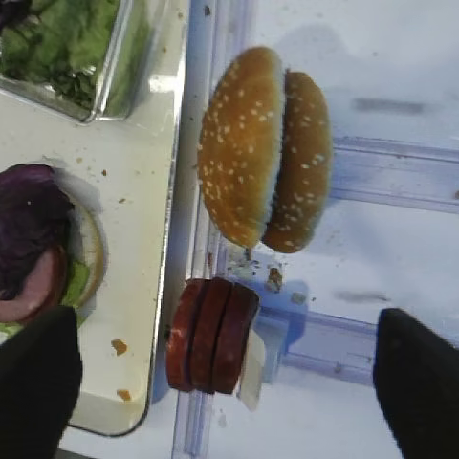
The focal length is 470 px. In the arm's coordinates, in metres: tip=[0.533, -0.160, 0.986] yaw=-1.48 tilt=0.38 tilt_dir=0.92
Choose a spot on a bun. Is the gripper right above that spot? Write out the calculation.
Bun: at (239, 147)
Where the gripper would land: (289, 259)
Error right in the image ≈ -0.018 m
Error up in the image ≈ 0.052 m
Image right, in the arm's axes = (cos(yaw), sin(yaw)) = (cos(-1.48), sin(-1.48)) = (0.091, -0.996)
Image up, in the arm's axes = (-sin(yaw), cos(yaw)) = (0.996, 0.091)
Move = error right · image right + error up · image up = -0.018 · (0.091, -0.996) + 0.052 · (0.996, 0.091) = (0.050, 0.023) m
Goal = tip + move = (0.533, -0.160) + (0.050, 0.023) = (0.583, -0.137) m
Length of the move = √(0.050² + 0.023²) = 0.055 m
Lined up (within 0.02 m)? 0.055 ≥ 0.02, so no
